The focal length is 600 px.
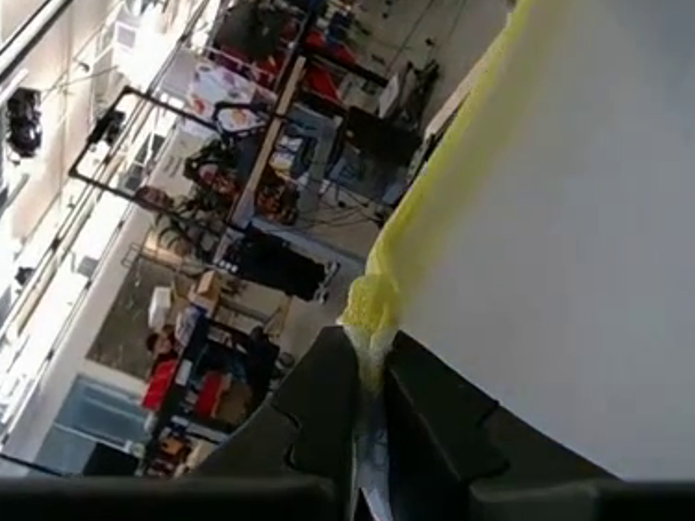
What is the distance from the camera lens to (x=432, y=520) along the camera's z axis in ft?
0.228

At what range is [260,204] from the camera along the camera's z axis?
365.1 cm

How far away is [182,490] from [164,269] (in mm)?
5279

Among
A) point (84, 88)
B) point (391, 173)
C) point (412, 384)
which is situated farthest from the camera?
point (84, 88)

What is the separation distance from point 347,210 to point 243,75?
109.4 centimetres

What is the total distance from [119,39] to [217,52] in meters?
1.689

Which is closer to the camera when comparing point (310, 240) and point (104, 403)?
point (310, 240)

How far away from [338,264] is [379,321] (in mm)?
3797

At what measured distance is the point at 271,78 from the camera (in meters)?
3.549

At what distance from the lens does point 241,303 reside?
15.461 ft

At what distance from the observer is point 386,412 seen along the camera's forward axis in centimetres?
8.9

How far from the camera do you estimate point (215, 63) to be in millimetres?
3539

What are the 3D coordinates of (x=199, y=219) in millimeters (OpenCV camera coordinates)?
(-941, -260, 3745)

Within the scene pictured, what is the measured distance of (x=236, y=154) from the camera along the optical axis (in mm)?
3591

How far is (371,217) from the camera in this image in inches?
157.65

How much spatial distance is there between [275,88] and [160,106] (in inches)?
62.34

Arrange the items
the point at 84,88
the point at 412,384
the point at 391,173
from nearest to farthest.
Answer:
the point at 412,384 < the point at 391,173 < the point at 84,88

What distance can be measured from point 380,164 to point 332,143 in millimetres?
318

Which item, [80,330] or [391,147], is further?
[80,330]

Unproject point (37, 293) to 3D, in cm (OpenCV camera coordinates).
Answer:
(-261.9, 28.0, 491.8)

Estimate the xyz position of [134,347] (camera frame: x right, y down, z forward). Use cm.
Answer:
(-180.1, 73.1, 497.4)

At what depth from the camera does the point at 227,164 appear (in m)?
3.602

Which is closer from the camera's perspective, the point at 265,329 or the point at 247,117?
the point at 247,117
